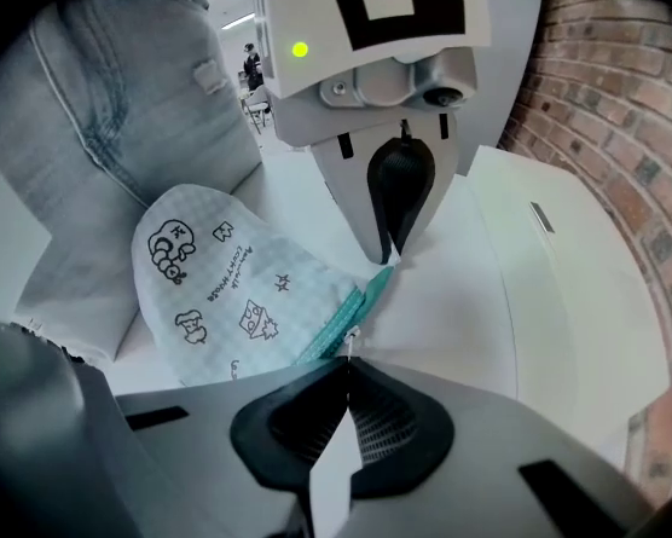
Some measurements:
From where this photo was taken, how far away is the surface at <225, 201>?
The surface at <225, 201> sits about 14.3 centimeters away.
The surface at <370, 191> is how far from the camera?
The depth is 10.5 centimeters.
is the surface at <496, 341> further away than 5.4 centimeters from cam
Yes
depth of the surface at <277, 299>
Maybe 12.0 centimeters.
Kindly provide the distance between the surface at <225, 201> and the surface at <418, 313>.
They're about 18.7 centimeters apart.
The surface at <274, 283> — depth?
12.4 centimeters from the camera.
